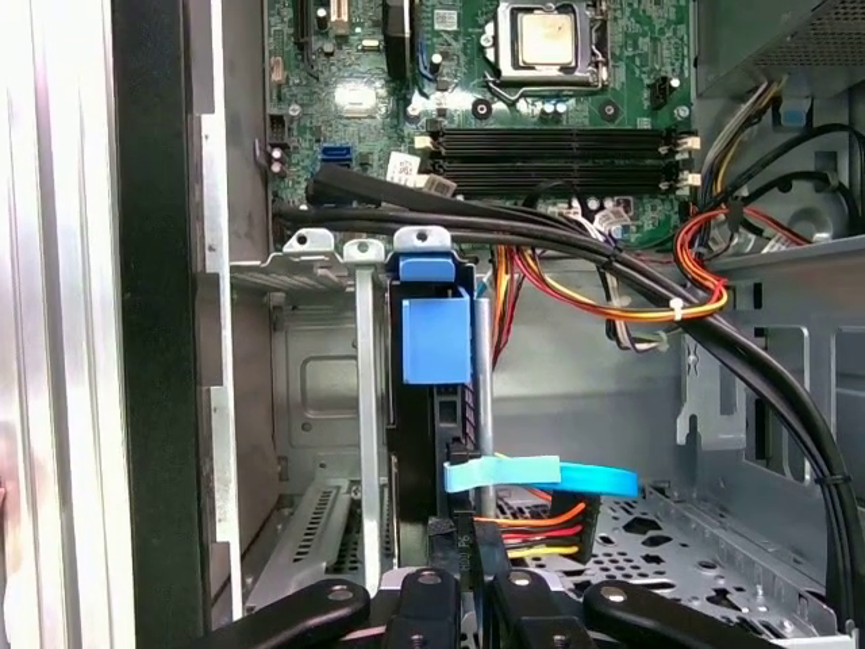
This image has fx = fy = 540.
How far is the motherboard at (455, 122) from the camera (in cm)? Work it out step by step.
Physical size ≈ 24.2 cm
Edges: (269, 122), (689, 122)
Size in pixels = 689 − 269 = 420 px
Distance from the camera = focal length × physical size / size in pixels = 540 × 24.2 / 420 = 31.1 cm
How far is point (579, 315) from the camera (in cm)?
32.8
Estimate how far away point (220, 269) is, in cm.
14.9
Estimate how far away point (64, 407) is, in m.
0.307
